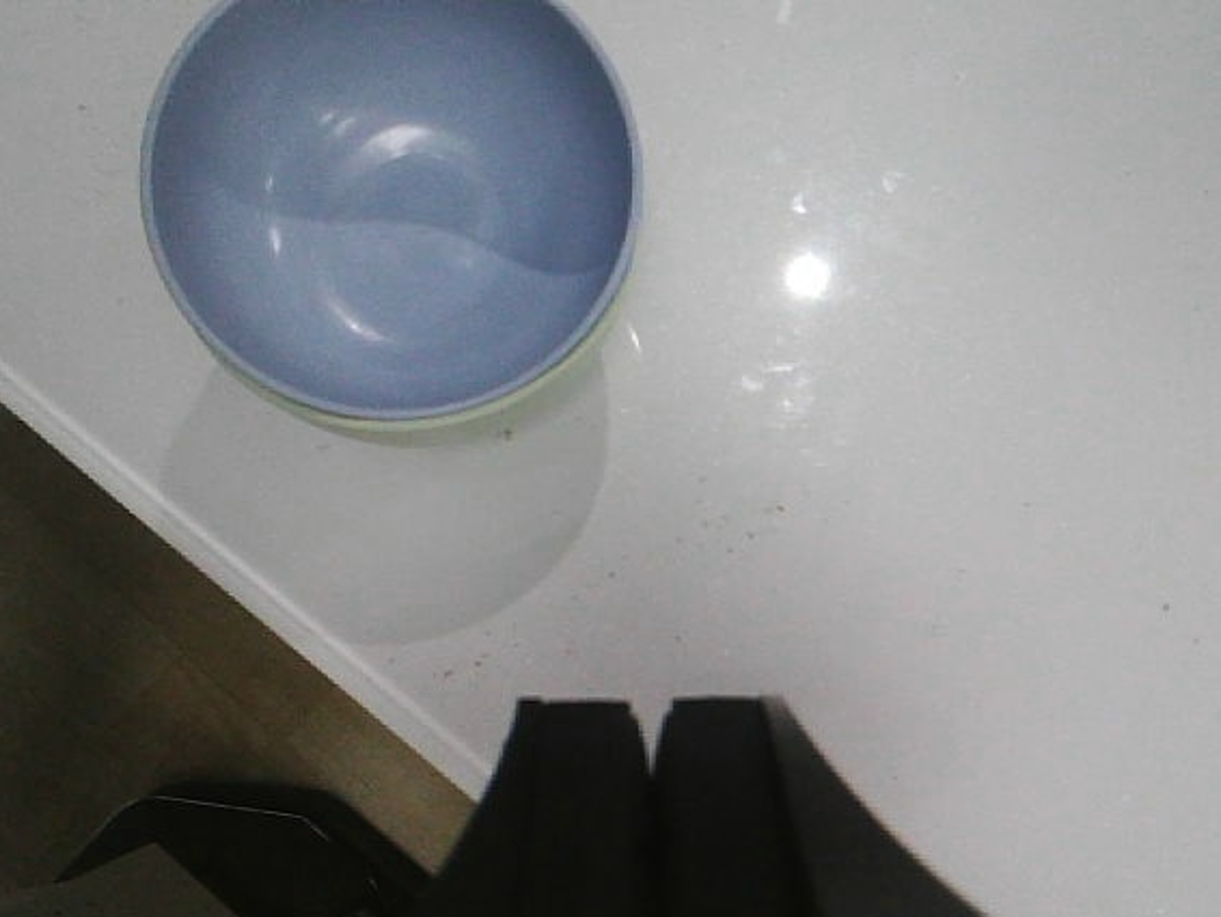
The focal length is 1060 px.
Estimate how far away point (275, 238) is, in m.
0.332
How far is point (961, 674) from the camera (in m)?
0.320
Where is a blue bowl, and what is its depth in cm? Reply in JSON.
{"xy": [391, 199], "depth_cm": 34.8}
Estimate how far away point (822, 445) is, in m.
0.346
